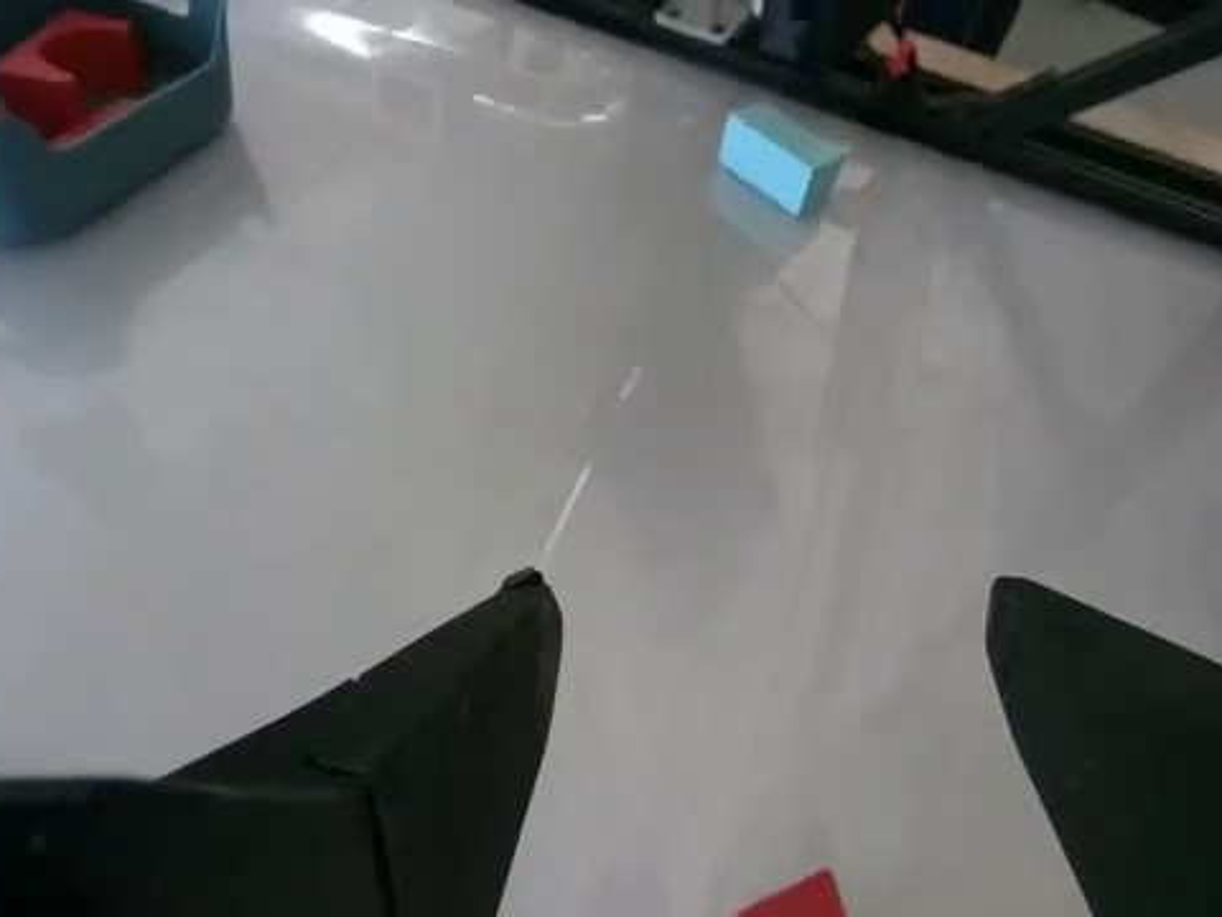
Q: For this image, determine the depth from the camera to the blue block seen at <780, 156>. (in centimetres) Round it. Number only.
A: 44
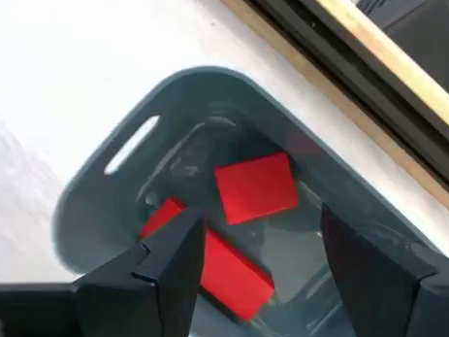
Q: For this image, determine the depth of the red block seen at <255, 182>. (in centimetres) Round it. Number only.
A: 16
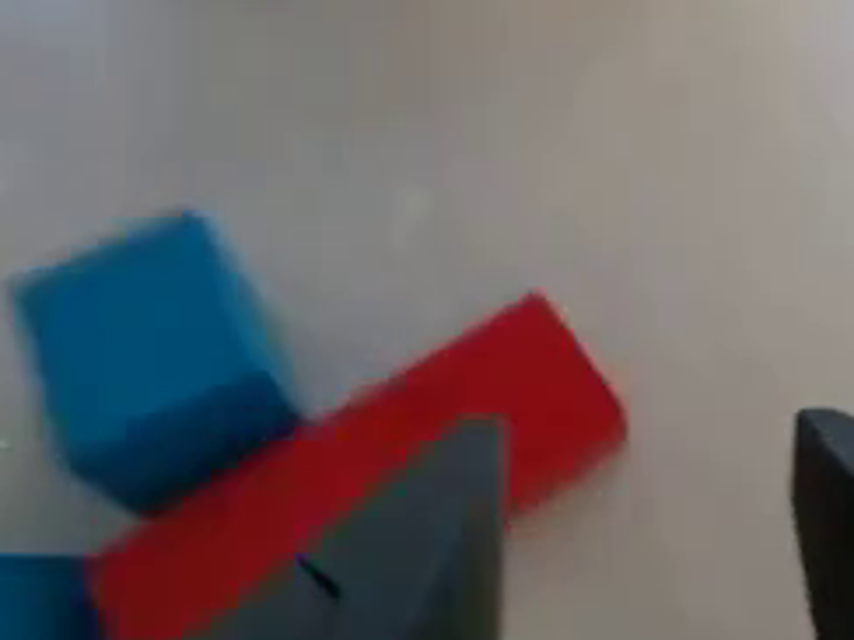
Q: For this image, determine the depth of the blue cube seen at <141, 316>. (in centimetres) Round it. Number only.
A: 15
